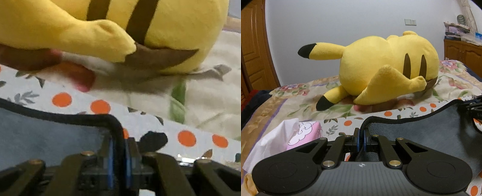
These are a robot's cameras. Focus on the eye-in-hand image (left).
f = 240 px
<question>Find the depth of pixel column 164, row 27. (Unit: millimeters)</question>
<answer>282</answer>
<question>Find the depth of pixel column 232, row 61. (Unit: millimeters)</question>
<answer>436</answer>
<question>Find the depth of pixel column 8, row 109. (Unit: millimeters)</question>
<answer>189</answer>
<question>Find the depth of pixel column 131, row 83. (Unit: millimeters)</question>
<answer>345</answer>
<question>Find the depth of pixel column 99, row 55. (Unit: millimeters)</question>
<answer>286</answer>
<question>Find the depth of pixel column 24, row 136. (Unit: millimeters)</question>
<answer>178</answer>
